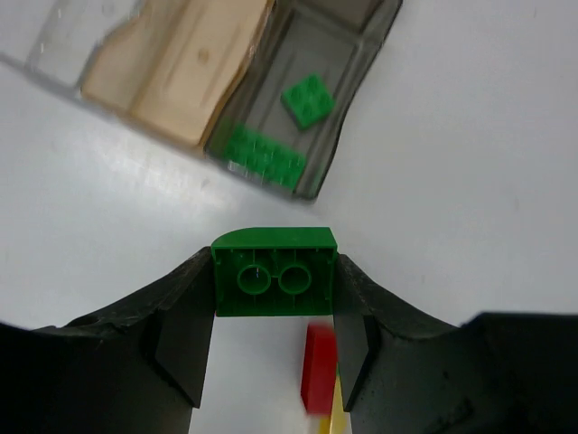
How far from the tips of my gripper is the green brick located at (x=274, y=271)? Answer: Distance is 1.0 cm.
